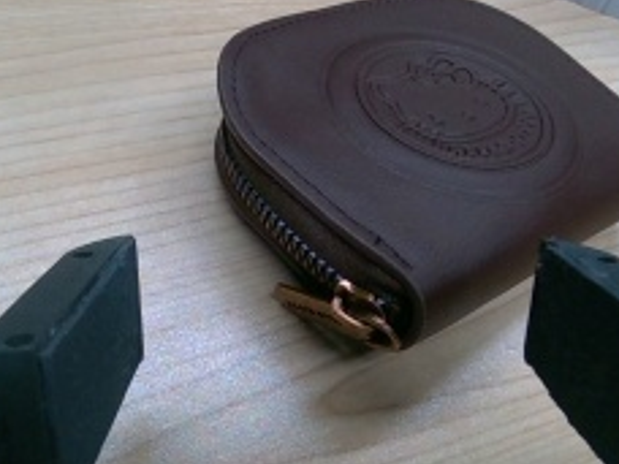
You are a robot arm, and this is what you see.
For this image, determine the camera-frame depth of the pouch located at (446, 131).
13.7 cm
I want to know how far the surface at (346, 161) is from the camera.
12.5 cm
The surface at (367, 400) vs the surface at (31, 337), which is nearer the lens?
the surface at (31, 337)
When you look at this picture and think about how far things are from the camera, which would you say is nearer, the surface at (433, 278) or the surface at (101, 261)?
the surface at (101, 261)
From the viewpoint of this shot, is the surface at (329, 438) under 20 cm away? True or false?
true
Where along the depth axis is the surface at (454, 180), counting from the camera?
12.7 cm
